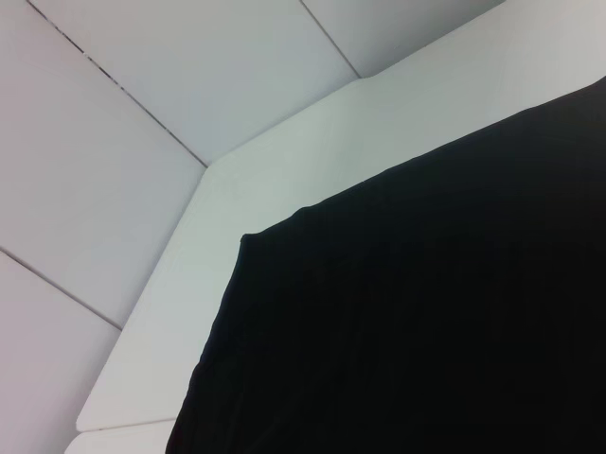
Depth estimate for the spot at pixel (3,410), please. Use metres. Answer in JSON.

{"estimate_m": 0.780}

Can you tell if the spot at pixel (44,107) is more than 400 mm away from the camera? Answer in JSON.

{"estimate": true}

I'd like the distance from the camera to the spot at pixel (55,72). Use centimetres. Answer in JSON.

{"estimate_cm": 96.0}

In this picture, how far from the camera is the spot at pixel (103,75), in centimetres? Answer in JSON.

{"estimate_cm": 102.6}

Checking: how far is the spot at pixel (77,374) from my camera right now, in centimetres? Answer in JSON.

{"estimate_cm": 86.9}

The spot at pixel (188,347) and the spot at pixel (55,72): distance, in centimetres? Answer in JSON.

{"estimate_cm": 53.3}

